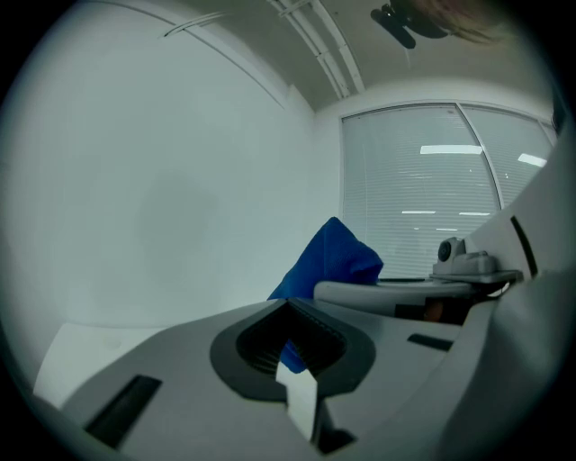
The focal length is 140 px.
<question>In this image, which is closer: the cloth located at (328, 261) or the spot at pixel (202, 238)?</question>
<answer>the cloth located at (328, 261)</answer>
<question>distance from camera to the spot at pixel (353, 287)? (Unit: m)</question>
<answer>approx. 0.080 meters</answer>
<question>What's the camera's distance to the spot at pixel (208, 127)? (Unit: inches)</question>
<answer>approx. 17.2 inches</answer>
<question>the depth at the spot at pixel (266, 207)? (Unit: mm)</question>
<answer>approx. 742 millimeters</answer>
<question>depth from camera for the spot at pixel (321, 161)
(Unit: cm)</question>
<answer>approx. 103.5 centimeters</answer>
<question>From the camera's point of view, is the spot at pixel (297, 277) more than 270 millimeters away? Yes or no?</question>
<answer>no</answer>
